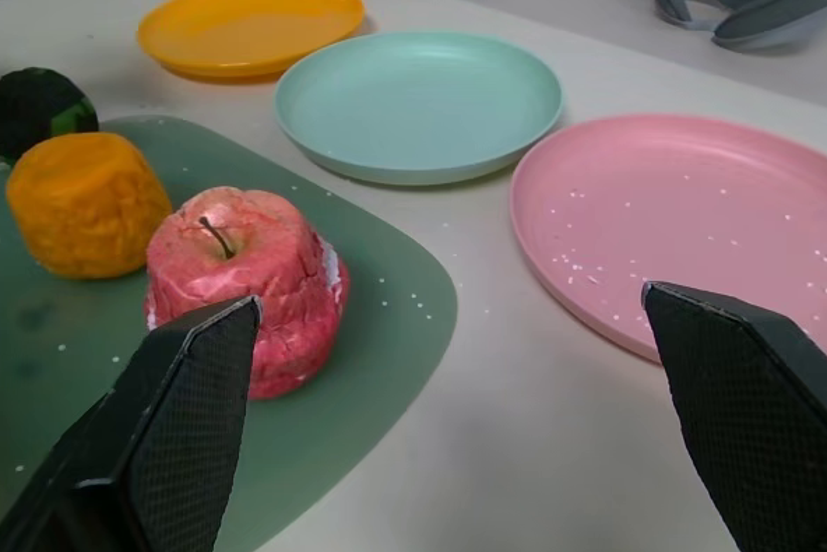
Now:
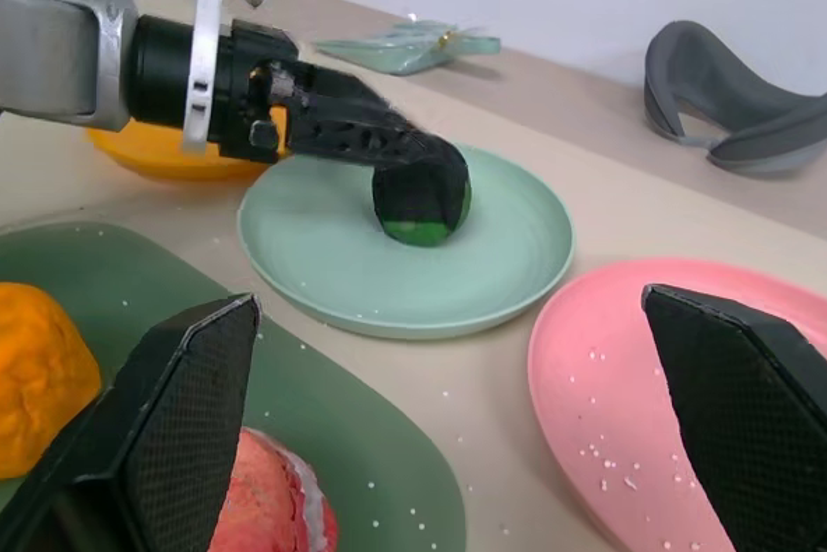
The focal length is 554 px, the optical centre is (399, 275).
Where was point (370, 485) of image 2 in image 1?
[381, 280]
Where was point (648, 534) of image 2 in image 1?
[600, 306]
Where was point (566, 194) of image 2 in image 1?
[566, 76]
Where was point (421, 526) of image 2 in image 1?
[419, 305]
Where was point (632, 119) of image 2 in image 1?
[640, 10]
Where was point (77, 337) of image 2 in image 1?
[154, 175]
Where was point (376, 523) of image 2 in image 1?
[385, 303]
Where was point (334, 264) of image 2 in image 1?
[355, 136]
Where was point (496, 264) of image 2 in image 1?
[495, 130]
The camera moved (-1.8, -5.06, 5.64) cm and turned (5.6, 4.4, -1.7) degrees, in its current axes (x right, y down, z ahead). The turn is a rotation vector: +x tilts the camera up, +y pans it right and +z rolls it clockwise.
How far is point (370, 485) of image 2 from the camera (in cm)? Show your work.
Match in image 1: (381, 280)
Lens distortion: small
Corrected for the turn = (381, 280) rotated by (-5.6, -4.4, 1.7) degrees = (337, 333)
Shift in y = 333 - 485 = -152 px
Pixels from centre = 333 - 275 = 58 px
Depth = (focal length * move down - pixels from centre * move ahead) / shift = (554 * (-5.06) - 58 * 5.64) / (-152) = (-2803.24 - 327.12) / (-152) = -3130.36 / (-152) = 20.6 cm
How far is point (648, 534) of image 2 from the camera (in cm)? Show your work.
Match in image 1: (600, 306)
Lens distortion: small
Corrected for the turn = (600, 306) rotated by (-5.6, -4.4, 1.7) degrees = (553, 365)
Shift in y = 365 - 534 = -169 px
Pixels from centre = 365 - 275 = 90 px
Depth = (focal length * move down - pixels from centre * move ahead) / shift = (554 * (-5.06) - 90 * 5.64) / (-169) = (-2803.24 - 507.6) / (-169) = -3310.84 / (-169) = 19.6 cm
